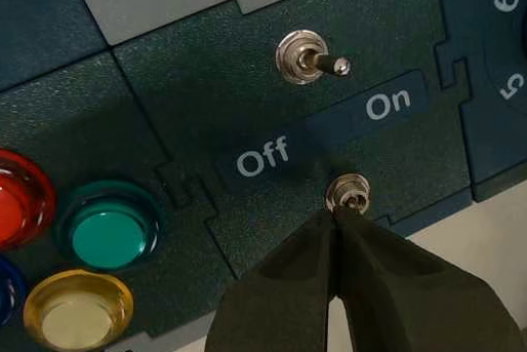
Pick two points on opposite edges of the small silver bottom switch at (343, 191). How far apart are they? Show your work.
Actual size ~ 1.6 cm
Edge pixels: (326, 190), (369, 194)
Size in pixels = sqrt((369 - 326)**2 + (194 - 190)**2) = 43 px
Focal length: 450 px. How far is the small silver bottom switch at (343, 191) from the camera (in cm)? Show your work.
Depth = focal length * actual size / size in pixels = 450 * 1.6 / 43 = 16.7 cm
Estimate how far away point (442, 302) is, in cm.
7.7
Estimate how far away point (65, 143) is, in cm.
12.7
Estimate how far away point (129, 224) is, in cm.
13.4
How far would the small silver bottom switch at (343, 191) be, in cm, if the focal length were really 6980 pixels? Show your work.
Depth = focal length * actual size / size in pixels = 6980 * 1.6 / 43 = 259.7 cm
